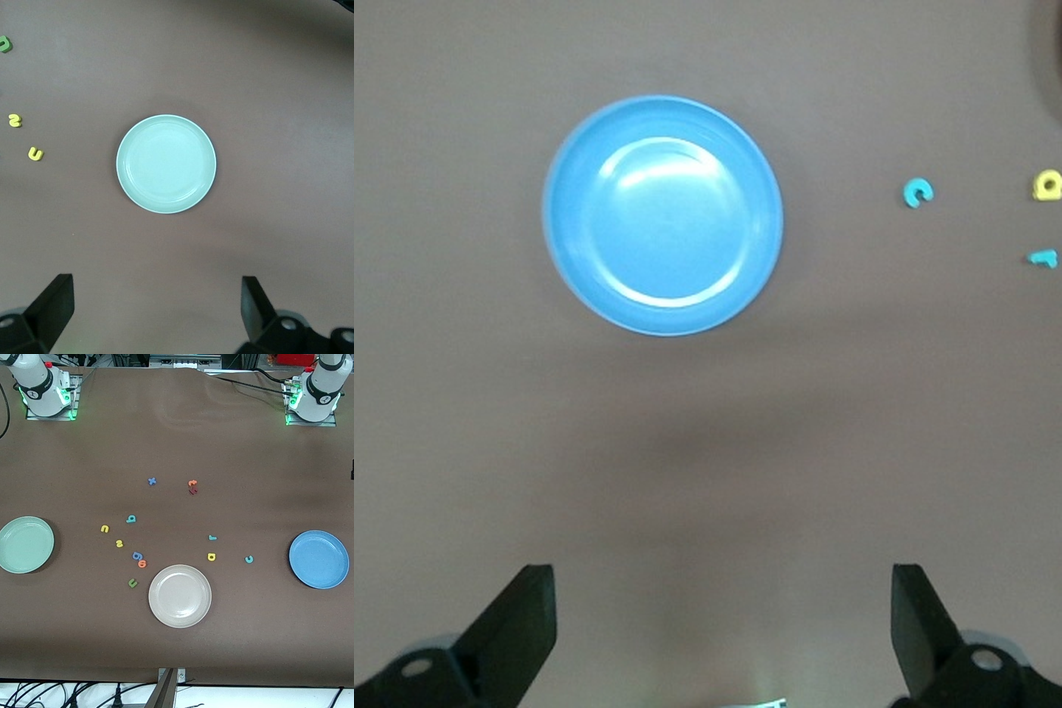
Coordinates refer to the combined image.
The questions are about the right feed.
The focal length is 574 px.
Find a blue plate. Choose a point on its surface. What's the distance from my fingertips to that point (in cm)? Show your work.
Where the fingertips would meet: pixel (725, 576), depth ≈ 16.4 cm
Blue plate: pixel (664, 217), depth ≈ 49.7 cm
Forward = object depth - fingertip depth = 49.7 - 16.4 = 33.3 cm
Right of the fingertips ≈ -7.4 cm
Down from the fingertips ≈ -18.7 cm
Straight-line distance = sqrt(forward^2 + right^2 + down^2) = sqrt(33.3^2 + (-7.4)^2 + (-18.7)^2) = 38.9 cm
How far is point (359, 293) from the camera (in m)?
0.492
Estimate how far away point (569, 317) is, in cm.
51.5
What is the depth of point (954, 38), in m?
0.487
